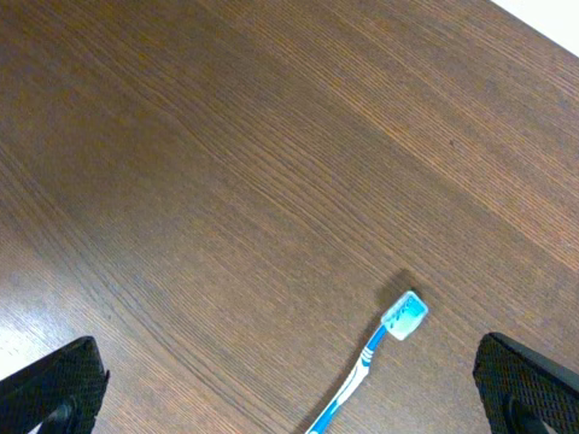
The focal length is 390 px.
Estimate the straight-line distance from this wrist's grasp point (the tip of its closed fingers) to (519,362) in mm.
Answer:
50

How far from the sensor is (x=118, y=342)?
13.81 inches

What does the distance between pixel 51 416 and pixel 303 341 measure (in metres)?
0.27

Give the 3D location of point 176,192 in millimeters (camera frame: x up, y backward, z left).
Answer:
(22, -354, 101)

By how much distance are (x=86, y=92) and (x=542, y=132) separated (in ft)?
1.35

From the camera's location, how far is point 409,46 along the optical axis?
0.34 meters

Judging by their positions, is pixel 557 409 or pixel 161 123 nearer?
pixel 557 409

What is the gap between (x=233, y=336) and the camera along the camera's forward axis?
0.34m

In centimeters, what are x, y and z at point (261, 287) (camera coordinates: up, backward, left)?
(-6.1, -34.1, 2.4)

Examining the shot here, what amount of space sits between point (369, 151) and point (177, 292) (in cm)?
21.0

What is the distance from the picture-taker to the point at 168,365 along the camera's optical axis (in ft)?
1.13

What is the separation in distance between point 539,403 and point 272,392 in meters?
0.29

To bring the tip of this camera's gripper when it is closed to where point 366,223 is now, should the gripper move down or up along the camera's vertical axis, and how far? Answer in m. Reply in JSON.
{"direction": "up", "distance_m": 0.028}

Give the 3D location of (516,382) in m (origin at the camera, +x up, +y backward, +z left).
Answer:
(-0.034, -0.078, -0.046)

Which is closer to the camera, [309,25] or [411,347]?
[411,347]

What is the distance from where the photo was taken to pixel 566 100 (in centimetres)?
32.8

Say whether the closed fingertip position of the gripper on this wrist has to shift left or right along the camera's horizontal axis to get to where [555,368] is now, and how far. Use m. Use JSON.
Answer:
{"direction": "right", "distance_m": 0.050}

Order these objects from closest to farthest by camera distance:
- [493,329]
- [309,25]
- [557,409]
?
[557,409] → [493,329] → [309,25]

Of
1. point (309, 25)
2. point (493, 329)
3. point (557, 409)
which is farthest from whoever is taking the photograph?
point (309, 25)

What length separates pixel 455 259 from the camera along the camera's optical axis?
32.7 centimetres

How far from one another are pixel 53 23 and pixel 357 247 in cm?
35.8

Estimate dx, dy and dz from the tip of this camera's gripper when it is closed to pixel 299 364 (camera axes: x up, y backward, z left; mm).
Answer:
(-93, -239, -9)

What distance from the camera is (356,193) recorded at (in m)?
0.34

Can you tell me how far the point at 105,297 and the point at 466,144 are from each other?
0.35 metres

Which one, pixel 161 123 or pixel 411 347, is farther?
pixel 161 123

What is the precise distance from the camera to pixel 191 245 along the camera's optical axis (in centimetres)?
35.0

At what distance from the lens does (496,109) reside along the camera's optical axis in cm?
33.3
